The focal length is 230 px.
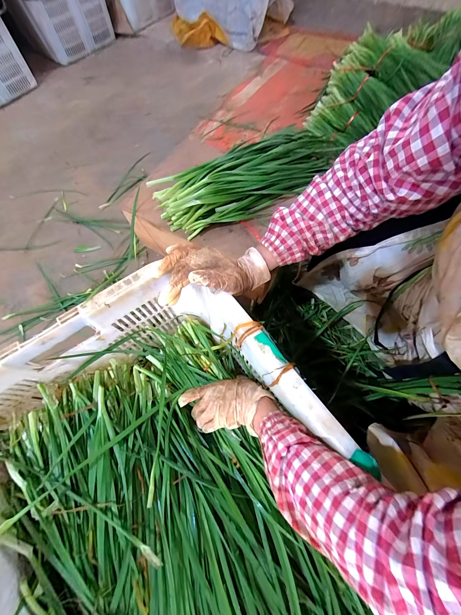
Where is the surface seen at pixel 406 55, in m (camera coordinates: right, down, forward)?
(0.554, -0.795, 0.736)

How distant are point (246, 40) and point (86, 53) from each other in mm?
872

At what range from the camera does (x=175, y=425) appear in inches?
16.14

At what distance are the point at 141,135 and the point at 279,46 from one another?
0.932 meters

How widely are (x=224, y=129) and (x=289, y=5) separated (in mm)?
959

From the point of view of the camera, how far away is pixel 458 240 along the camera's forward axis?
9.74 inches

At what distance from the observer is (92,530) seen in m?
0.338

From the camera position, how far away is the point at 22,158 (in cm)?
100.4

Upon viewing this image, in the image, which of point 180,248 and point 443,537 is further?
point 180,248

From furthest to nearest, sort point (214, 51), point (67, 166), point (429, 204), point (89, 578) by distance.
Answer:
point (214, 51)
point (67, 166)
point (89, 578)
point (429, 204)

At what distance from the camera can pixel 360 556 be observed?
0.584ft

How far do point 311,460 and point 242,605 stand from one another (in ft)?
0.796

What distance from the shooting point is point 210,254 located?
0.323 m

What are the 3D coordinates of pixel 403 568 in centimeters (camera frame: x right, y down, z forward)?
(11.3, 17.1, 15.3)

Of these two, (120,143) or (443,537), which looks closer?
(443,537)

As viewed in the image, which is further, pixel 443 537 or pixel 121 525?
pixel 121 525

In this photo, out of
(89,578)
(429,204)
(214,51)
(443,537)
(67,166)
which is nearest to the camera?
(443,537)

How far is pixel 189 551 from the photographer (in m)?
0.323

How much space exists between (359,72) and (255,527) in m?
1.254

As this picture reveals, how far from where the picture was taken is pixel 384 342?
1.666 ft

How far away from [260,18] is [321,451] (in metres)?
1.799

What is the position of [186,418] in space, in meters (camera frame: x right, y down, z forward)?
(-0.079, 0.201, 0.422)

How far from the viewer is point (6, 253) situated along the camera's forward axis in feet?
2.647
